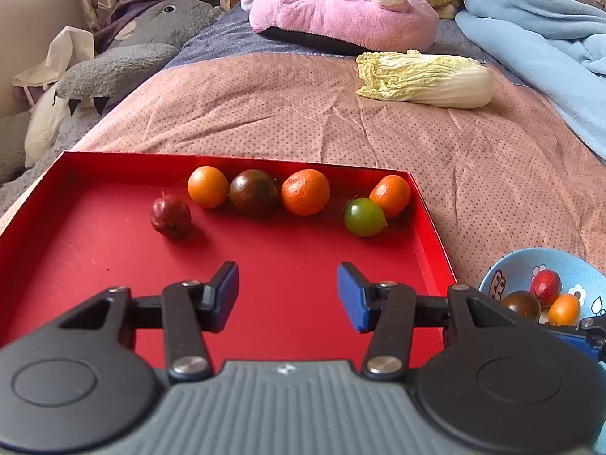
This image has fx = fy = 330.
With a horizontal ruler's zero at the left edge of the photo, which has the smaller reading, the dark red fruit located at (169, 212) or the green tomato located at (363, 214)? The dark red fruit
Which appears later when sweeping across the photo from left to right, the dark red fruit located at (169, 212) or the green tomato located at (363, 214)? The green tomato
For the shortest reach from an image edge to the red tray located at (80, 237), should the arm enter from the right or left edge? Left
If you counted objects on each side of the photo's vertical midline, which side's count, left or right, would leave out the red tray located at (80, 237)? Right
